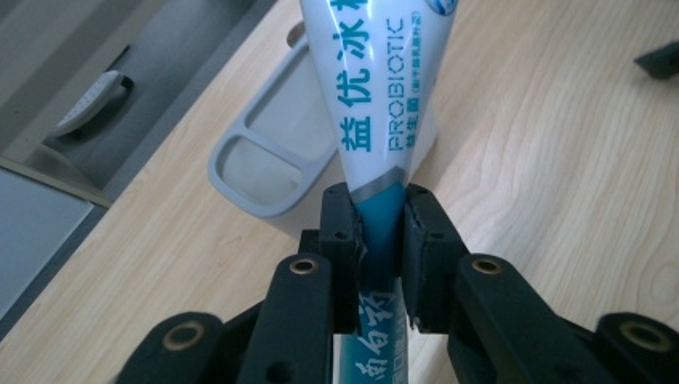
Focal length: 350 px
Operator: What's the additional depth of the spot at column 45, row 164 compared with the white-and-teal tube located at column 377, row 120, in m?
Robot: 1.212
Operator: Which sits in front relative to the camera, the spot at column 365, row 330 or the spot at column 519, row 180?
Robot: spot at column 365, row 330
Operator: Judging from the image, how far is the white-and-teal tube located at column 377, row 120 from the spot at column 244, row 167, in m?
Robot: 0.161
Operator: Tell me the distance from the viewpoint to the spot at column 381, row 304. (in m)
Robot: 0.096
Operator: Estimate the distance between the camera and the spot at column 109, row 20. (in m)
Robot: 1.119
